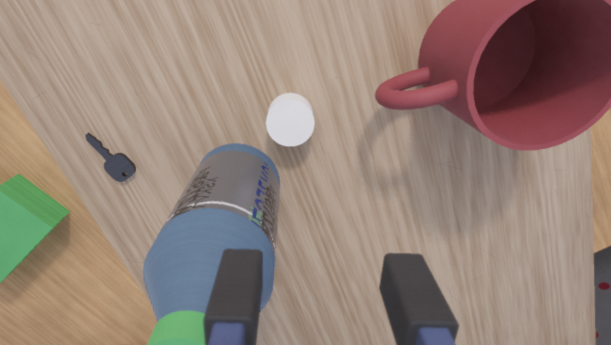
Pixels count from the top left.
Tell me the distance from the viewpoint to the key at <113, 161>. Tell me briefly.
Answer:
265 mm from the camera.
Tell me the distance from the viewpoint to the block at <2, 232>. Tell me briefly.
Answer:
265 mm from the camera.
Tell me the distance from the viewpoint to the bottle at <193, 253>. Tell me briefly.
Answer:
159 mm from the camera.
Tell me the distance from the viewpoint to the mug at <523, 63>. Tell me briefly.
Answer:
247 mm from the camera.
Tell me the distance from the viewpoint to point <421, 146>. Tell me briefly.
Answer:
273 mm from the camera.
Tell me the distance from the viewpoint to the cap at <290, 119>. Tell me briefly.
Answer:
241 mm from the camera.
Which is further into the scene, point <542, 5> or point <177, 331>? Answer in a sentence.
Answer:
Point <542, 5> is further away.
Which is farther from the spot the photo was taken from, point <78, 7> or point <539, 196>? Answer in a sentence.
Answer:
Point <539, 196> is further.
